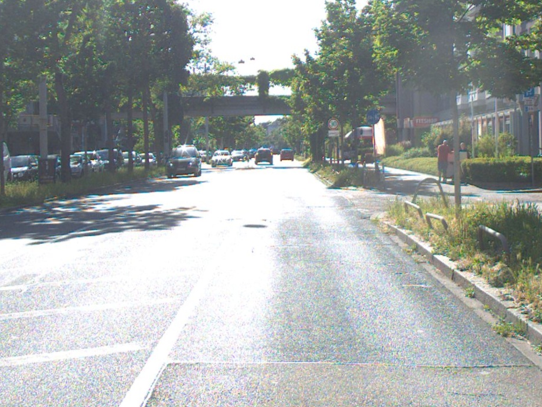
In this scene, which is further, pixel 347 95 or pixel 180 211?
pixel 347 95

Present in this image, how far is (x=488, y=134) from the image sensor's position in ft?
143

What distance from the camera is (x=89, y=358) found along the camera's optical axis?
23.6 ft

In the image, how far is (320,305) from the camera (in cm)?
954

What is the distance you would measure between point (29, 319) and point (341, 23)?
32.9 meters

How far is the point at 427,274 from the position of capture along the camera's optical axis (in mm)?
11816

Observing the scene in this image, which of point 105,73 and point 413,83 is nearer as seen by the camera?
point 413,83

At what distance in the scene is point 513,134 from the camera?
45.2m

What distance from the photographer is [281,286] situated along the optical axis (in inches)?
430

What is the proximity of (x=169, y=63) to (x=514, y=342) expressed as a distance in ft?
161

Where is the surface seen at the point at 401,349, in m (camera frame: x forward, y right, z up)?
(7.57, 1.03, -1.11)

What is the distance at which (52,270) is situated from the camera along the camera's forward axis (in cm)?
1227

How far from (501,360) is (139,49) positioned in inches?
1739

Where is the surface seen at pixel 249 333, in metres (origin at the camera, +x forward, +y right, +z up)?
(8.20, -0.18, -1.06)

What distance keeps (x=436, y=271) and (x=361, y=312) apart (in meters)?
3.24

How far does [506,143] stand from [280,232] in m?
28.1

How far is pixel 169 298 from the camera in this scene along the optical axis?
391 inches

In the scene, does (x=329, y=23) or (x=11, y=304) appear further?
(x=329, y=23)

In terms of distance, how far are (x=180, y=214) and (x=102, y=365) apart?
49.7ft

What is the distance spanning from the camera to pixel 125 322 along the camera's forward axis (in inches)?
337

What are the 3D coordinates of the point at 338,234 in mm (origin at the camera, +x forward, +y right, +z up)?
(16926, 1219, -534)

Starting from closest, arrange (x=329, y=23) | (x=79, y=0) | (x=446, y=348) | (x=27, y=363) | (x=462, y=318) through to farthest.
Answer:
(x=27, y=363)
(x=446, y=348)
(x=462, y=318)
(x=79, y=0)
(x=329, y=23)

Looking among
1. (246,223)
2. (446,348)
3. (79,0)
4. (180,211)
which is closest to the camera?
(446,348)
